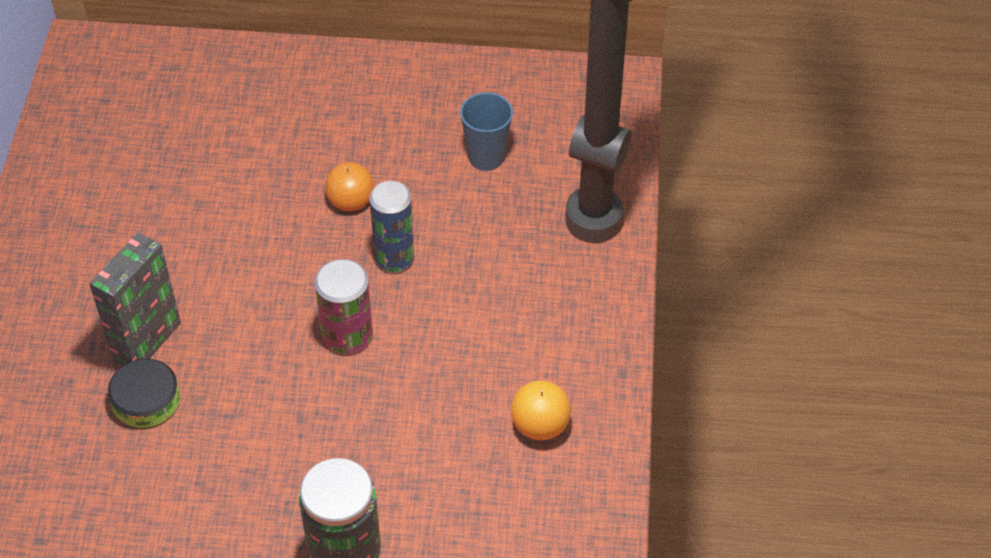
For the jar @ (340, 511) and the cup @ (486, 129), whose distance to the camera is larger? cup
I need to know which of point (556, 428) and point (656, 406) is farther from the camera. point (656, 406)
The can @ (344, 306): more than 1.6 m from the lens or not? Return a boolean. True
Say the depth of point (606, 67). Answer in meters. 2.00
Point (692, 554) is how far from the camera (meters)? 2.86
